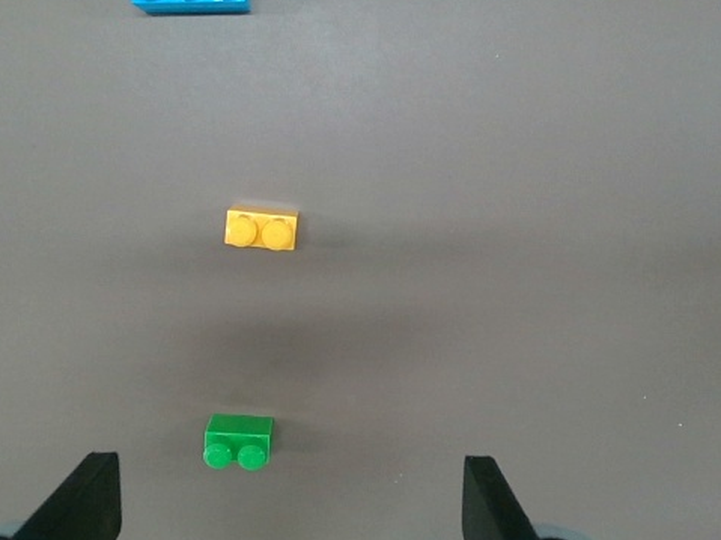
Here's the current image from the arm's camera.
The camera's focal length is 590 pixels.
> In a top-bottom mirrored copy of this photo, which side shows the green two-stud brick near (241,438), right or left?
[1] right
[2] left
[2] left
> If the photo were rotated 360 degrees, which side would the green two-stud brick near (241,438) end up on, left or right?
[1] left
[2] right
[1] left
